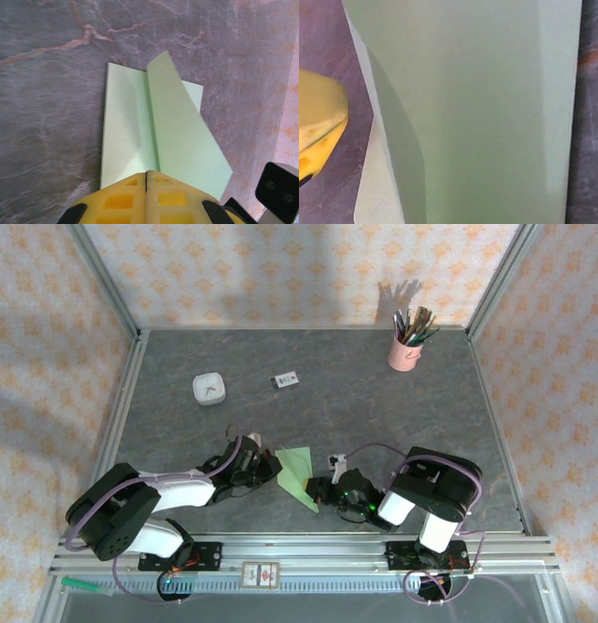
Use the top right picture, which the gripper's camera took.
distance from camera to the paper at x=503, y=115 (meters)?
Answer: 0.103 meters
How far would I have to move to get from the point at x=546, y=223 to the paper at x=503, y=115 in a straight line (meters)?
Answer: 0.032 meters
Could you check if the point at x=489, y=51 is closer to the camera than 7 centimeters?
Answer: no
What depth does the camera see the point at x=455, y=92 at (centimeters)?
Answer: 12.2 centimeters
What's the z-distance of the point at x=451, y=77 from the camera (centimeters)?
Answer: 12.6 centimeters
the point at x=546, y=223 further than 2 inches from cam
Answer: yes
